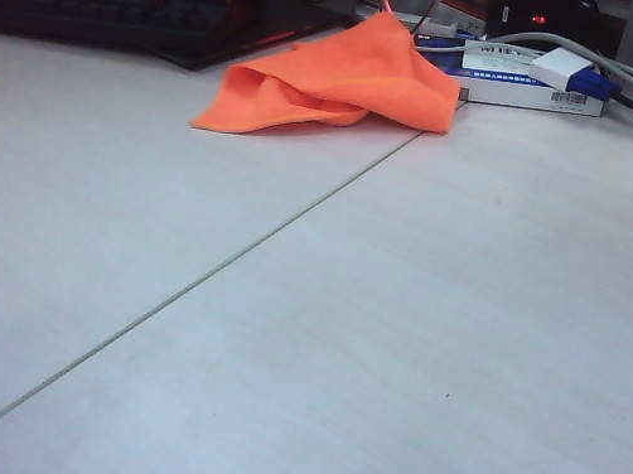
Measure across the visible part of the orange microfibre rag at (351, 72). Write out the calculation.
Physical size ≈ 19.4 cm
Opposite edges: (226, 72), (441, 72)
Size in the image = 441 - 226 = 215 px
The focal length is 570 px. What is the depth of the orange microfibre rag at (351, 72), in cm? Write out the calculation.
Depth = focal length × physical size / size in the image = 570 × 19.4 / 215 = 51.4 cm
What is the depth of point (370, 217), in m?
0.401
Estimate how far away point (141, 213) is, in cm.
39.0
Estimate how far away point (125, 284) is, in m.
0.339
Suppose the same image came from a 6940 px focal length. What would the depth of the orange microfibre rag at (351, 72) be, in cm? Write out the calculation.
Depth = focal length × physical size / size in the image = 6940 × 19.4 / 215 = 626.2 cm
